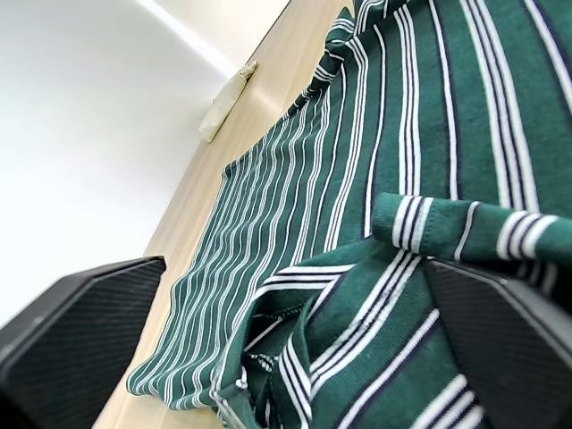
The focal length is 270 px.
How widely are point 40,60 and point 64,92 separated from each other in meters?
0.08

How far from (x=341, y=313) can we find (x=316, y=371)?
0.074ft

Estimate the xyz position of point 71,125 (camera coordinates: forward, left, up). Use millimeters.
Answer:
(630, 510, 250)

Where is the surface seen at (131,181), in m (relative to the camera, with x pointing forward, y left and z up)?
(0.698, 0.408, 0.131)

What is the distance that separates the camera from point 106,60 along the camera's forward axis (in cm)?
69.2

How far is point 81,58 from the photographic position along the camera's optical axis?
2.157 ft

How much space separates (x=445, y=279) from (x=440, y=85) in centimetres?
10.3

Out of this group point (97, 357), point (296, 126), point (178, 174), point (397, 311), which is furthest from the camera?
point (178, 174)

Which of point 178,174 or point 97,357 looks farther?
point 178,174

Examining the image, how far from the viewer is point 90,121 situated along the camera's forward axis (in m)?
0.66

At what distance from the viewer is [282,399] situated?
0.304ft

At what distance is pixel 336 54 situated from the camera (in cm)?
23.3

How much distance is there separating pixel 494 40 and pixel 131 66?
88.3cm

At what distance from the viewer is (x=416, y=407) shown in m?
0.08

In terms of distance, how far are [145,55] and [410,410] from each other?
3.182ft

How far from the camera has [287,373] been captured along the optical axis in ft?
0.31

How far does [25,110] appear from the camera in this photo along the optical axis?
57.9cm

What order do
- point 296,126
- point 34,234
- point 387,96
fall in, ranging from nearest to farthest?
point 387,96
point 296,126
point 34,234

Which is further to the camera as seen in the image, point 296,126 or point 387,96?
point 296,126

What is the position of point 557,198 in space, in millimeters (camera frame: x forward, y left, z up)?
(76, -76, 10)

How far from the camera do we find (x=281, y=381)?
94mm

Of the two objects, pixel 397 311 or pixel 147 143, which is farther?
pixel 147 143

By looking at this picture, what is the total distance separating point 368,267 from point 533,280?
0.167 feet
